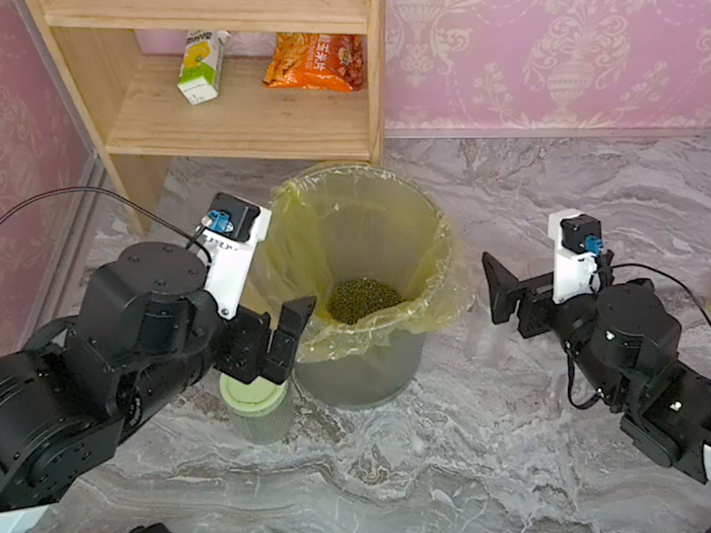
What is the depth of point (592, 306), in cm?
66.9
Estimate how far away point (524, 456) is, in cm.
86.1
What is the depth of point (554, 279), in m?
0.670
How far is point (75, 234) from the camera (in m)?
1.133
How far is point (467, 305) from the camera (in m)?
0.745
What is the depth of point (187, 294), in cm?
41.4
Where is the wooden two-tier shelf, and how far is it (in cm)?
(128, 104), 97.9 cm
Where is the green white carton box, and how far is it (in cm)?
(199, 79), 94.2 cm
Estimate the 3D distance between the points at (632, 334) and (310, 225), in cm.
42.3
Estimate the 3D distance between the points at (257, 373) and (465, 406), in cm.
45.2
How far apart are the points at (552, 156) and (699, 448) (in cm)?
70.9
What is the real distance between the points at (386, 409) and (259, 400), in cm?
20.3
